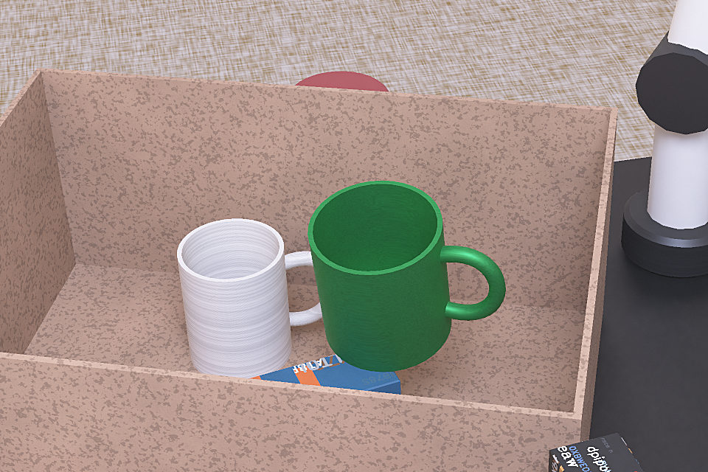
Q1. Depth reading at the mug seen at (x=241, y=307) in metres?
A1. 0.991

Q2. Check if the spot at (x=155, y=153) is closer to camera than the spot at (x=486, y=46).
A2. Yes

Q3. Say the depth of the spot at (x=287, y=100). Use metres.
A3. 1.023

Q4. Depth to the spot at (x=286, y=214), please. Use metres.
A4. 1.080

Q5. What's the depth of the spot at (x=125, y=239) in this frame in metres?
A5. 1.123

